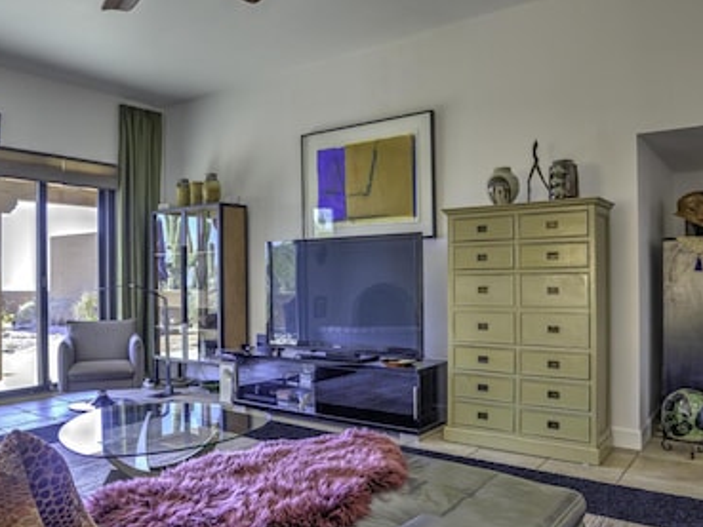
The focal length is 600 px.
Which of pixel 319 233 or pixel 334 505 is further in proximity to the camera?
pixel 319 233

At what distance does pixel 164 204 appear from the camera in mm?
5639

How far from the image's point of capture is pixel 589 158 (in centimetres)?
389

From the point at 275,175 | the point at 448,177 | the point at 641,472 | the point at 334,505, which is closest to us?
the point at 334,505

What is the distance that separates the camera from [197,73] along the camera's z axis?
5154 millimetres

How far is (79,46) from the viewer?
449 centimetres

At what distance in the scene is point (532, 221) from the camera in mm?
3631

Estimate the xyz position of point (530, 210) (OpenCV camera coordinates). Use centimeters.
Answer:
(105, -31, 363)

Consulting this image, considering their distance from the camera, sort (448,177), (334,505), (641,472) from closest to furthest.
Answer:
(334,505), (641,472), (448,177)

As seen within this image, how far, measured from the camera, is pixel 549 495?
1.79 m

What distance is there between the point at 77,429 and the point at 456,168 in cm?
300

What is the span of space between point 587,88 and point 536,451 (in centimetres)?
226

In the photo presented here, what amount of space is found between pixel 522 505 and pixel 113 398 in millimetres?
2705

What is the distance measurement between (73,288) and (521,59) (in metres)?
4.22

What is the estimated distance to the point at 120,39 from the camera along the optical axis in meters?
4.38

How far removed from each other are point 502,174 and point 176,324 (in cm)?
328

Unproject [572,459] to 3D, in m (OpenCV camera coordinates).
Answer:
(1.24, 1.12, 3.45)

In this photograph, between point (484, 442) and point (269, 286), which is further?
point (269, 286)

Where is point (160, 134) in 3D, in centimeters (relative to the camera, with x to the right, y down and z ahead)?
(-194, -131, 598)

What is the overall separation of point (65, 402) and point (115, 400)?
1597 mm

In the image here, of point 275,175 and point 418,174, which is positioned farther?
point 275,175

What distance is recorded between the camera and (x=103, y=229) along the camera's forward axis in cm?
562

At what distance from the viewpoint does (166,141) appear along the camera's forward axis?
19.8 feet
